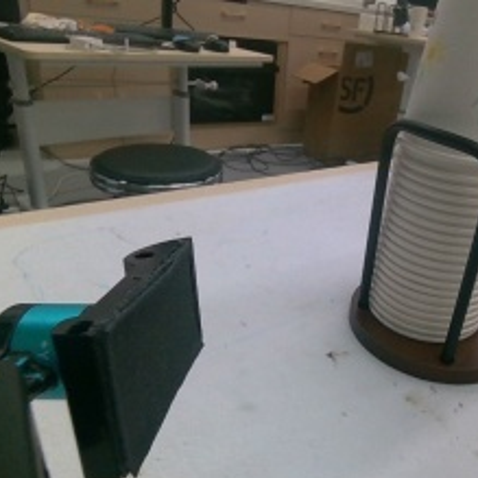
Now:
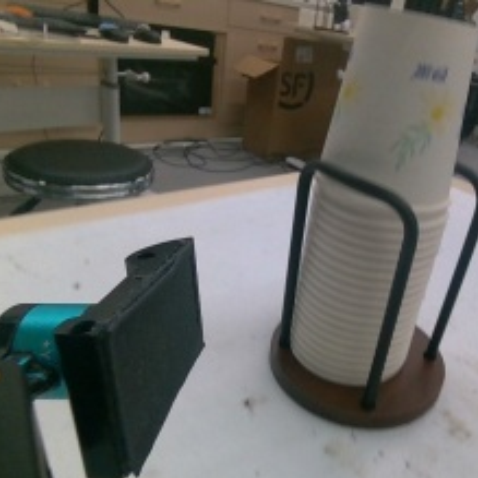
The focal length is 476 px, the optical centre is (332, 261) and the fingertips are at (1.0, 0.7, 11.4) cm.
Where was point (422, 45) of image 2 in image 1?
out of view
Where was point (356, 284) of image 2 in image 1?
[438, 240]
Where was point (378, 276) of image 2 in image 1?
[460, 231]
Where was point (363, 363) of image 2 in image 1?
[442, 319]
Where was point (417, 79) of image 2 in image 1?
out of view
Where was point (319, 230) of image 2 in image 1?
[401, 188]
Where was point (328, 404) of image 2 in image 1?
[407, 359]
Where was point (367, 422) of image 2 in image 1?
[446, 376]
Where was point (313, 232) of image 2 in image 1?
[395, 192]
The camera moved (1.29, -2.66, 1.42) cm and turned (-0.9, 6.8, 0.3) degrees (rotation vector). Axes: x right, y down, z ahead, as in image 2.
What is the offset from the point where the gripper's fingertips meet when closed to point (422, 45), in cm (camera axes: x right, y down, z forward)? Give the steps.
In image 1: out of view, so can't triangulate
Depth by eye ≈ 19.2 cm
Right of the camera = (x − centre x) × depth ÷ focal length = (422 − 332) × 19.2 ÷ 476 = 3.6 cm
Down from the camera = (y − centre y) × depth ÷ focal length = (45 − 261) × 19.2 ÷ 476 = -8.7 cm
Offset = (right, down, depth) − fingertips = (3.6, -8.7, 19.2) − (1.0, 0.7, 11.4) = (2.6, -9.4, 7.8) cm
Between the fingers? no
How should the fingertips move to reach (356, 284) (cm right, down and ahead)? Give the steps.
In image 1: (438, 240)
Lens distortion: small
Without the rotation = (438, 240) rotated by (0.9, -6.8, -0.3) degrees = (380, 233)
Parallax in y = 233 − 284 = -51 px
Pixels from centre = 233 − 261 = -28 px
Depth = (focal length × move down − pixels from centre × move ahead) ÷ parallax = (476 × (-2.66) − (-28) × 1.42) ÷ (-51) = (-1266.16 − (-39.76)) ÷ (-51) = -1226.4 ÷ (-51) = 24.0 cm
Right of the camera = (x − centre x) × depth ÷ focal length = (356 − 332) × 24.0 ÷ 476 = 1.2 cm
Down from the camera = (y − centre y) × depth ÷ focal length = (284 − 261) × 24.0 ÷ 476 = 1.2 cm
Offset = (right, down, depth) − fingertips = (1.2, 1.2, 24.0) − (1.0, 0.7, 11.4) = (0.2, 0.5, 12.6) cm
Between the fingers? no
